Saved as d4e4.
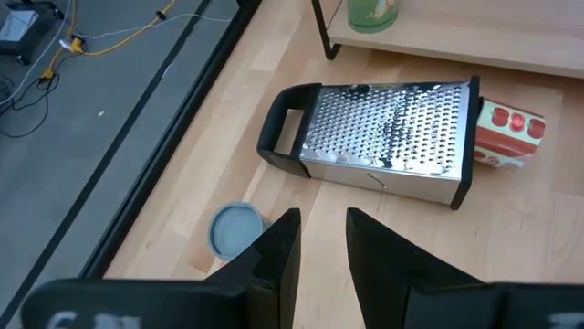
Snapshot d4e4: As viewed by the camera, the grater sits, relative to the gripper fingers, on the right.
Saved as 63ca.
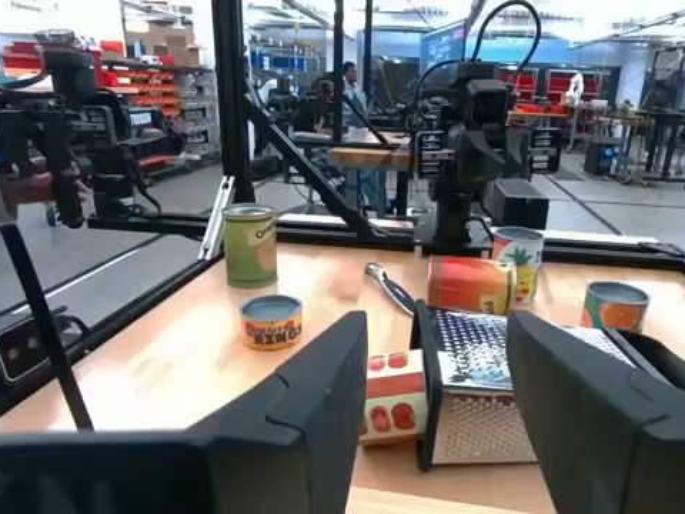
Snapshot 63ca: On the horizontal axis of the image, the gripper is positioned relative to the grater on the left.
